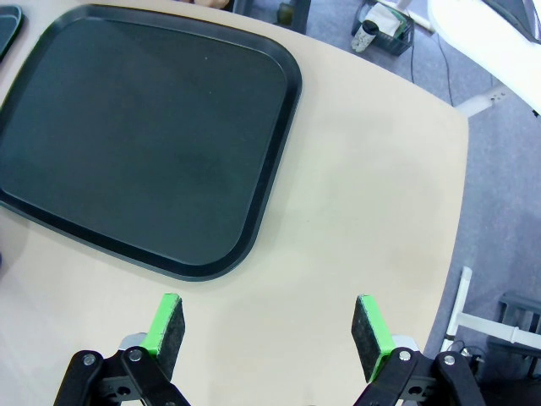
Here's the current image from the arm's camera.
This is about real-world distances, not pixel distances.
What distance is there between the point at (372, 68) and the point at (33, 155)? Tell me briefly. 41.2 centimeters or so.
I want the one farther from the camera, the point at (527, 246) or the point at (33, 155). Tell me briefly. The point at (527, 246) is the farther one.
What's the z-distance of the point at (325, 60) from the camera? Tell me briefly. 32.5 centimeters, roughly.
What distance is there between the point at (325, 60) and the point at (275, 222)? Tell me briefly. 19.8 centimeters
